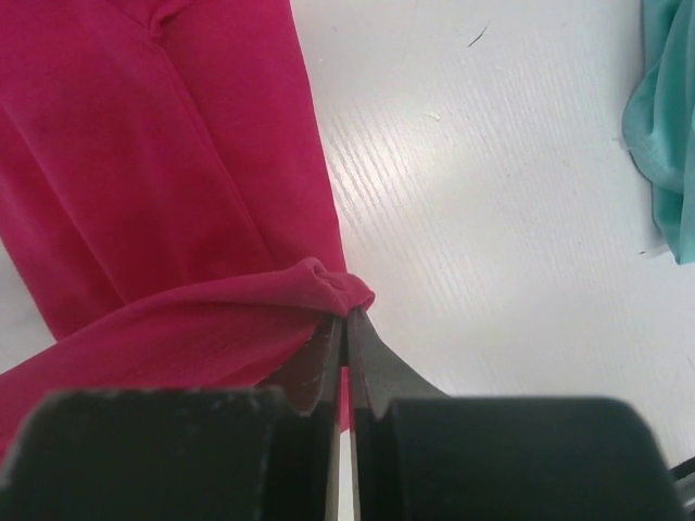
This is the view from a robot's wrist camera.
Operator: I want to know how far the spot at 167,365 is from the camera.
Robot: ~0.157 meters
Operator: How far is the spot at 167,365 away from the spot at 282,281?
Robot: ~0.055 meters
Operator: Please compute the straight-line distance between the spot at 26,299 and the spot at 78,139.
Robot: ~0.090 meters
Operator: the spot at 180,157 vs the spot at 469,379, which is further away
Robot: The spot at 469,379
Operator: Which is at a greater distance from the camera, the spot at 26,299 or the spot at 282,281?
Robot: The spot at 26,299
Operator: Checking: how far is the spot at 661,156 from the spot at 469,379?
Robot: ~0.173 meters
